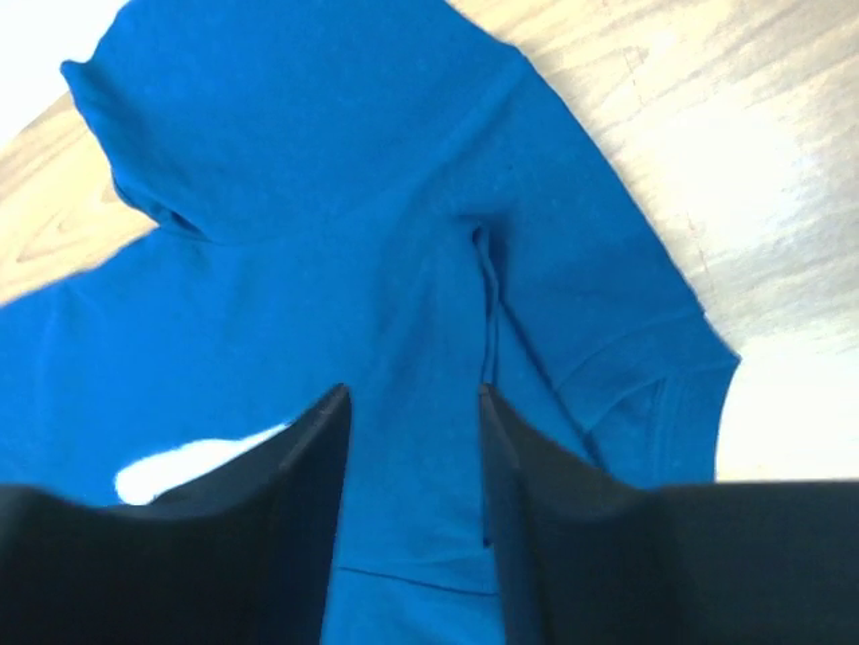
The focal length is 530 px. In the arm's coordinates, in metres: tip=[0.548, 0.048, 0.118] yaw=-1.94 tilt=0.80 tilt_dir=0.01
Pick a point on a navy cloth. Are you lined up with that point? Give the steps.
Navy cloth: pixel (392, 221)
Where the gripper would land if it went straight down: (493, 340)
Gap right in the image: about -0.046 m
Gap up in the image: about 0.053 m
Image right, in the arm's axes = (cos(yaw), sin(yaw)) = (cos(-1.94), sin(-1.94)) = (-0.361, -0.933)
Image up, in the arm's axes = (-sin(yaw), cos(yaw)) = (0.933, -0.361)
Move = gap right * image right + gap up * image up = -0.046 * (-0.361, -0.933) + 0.053 * (0.933, -0.361) = (0.066, 0.024) m
New position = tip + move = (0.548, 0.048) + (0.066, 0.024) = (0.614, 0.072) m
Length of the move = sqrt(0.066^2 + 0.024^2) = 0.070 m
Lined up (within 0.02 m)? 0.070 >= 0.02, so no
